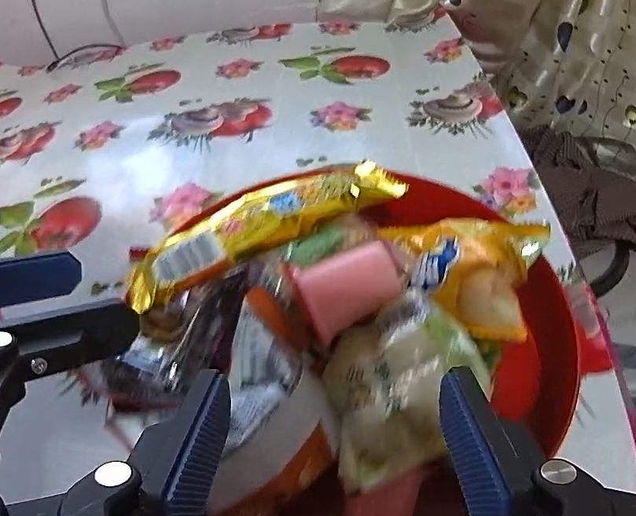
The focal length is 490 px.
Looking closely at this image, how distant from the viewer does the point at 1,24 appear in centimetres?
65.1

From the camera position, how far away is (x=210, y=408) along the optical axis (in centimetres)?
10.6

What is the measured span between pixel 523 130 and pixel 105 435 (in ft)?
2.356

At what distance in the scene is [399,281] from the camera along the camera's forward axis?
20.1cm

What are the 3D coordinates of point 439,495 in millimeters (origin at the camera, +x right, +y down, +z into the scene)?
(53, 105, 190)

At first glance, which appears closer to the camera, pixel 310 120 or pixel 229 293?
pixel 229 293

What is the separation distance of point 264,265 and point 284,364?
51mm

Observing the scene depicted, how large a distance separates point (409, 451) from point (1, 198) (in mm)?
432

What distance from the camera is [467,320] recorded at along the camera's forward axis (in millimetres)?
180

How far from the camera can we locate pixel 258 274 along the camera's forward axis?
0.213m

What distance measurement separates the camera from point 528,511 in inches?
2.71

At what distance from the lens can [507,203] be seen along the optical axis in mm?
329

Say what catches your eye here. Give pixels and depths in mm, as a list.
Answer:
- pink roll (354, 281): 194 mm
- gold wafer bar (255, 230): 205 mm
- red bowl (550, 324): 223 mm
- pale green packet (397, 371): 172 mm
- table (177, 112): 464 mm
- yellow packet (479, 261): 191 mm

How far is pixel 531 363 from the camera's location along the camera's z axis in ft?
0.771

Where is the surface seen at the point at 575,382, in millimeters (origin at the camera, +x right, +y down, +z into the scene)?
(108, 53, 178)

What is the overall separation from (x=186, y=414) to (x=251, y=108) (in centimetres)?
40.0

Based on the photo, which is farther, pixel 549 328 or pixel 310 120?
pixel 310 120

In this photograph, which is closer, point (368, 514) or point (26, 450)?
point (368, 514)
